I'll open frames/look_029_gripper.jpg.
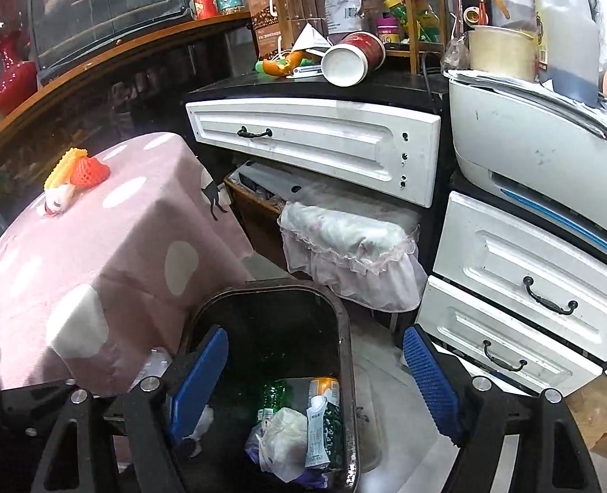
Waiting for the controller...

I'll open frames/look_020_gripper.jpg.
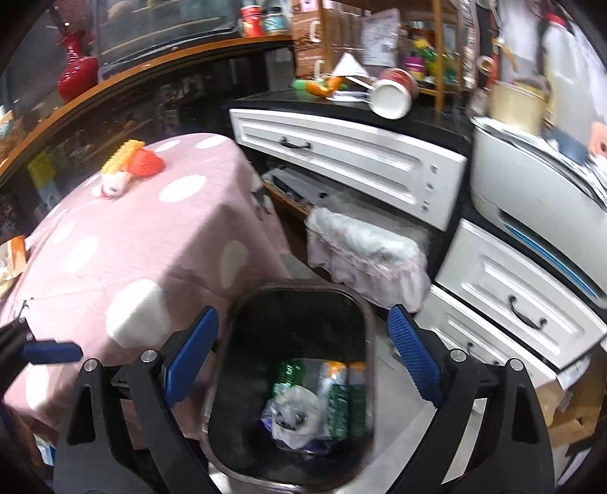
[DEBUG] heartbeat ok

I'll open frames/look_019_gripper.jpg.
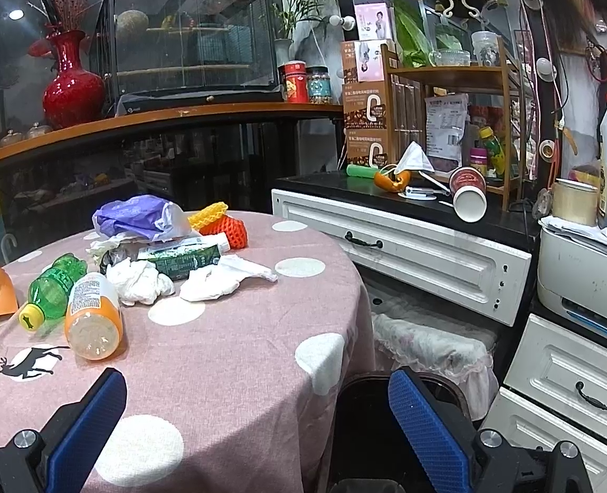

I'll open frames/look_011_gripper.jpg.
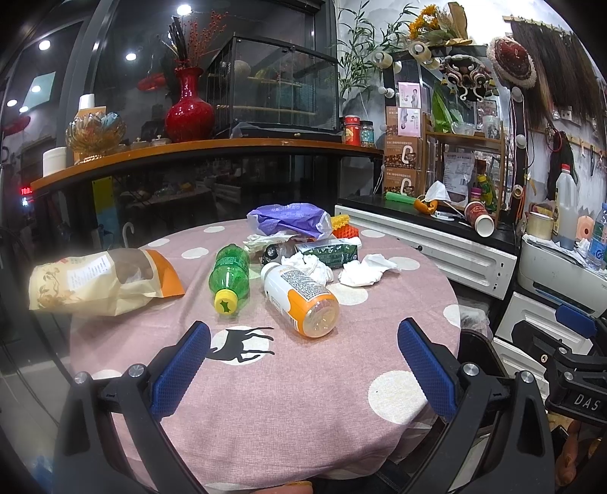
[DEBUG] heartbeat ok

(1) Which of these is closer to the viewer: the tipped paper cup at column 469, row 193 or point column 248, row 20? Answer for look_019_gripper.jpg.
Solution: The tipped paper cup at column 469, row 193.
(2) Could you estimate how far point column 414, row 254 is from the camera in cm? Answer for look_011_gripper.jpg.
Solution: 52.3 cm.
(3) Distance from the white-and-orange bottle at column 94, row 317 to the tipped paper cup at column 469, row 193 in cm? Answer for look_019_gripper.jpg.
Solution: 59.4 cm.
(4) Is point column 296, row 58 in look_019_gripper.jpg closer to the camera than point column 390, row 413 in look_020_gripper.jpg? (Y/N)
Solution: N.
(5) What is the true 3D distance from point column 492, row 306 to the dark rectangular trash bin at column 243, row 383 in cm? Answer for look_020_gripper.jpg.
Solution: 49.4 cm.
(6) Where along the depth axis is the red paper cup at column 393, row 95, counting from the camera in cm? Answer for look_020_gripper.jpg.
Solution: 29.1 cm.
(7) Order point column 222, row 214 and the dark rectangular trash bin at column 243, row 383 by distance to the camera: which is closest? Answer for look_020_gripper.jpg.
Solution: Point column 222, row 214.
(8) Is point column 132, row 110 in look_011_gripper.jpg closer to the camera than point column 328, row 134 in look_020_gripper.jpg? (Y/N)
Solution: N.
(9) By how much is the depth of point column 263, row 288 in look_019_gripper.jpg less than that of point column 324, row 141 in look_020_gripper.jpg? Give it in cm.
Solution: 8.2 cm.
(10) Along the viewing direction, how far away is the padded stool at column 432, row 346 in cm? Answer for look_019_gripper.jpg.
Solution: 66.3 cm.
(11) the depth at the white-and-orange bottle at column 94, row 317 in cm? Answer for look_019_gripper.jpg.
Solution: 24.7 cm.
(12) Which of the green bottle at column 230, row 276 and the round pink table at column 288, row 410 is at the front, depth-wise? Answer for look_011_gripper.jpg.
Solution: The round pink table.
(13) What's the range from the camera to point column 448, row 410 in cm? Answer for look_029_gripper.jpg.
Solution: 6.5 cm.
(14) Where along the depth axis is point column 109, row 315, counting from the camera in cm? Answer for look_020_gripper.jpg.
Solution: 14.3 cm.
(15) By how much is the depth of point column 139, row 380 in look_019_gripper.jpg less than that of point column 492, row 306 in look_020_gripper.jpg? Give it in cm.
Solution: 10.7 cm.
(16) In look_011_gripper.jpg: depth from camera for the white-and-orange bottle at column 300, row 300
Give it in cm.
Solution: 25.5 cm.
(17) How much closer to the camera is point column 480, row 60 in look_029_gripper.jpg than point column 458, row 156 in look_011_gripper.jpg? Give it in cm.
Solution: 49.5 cm.
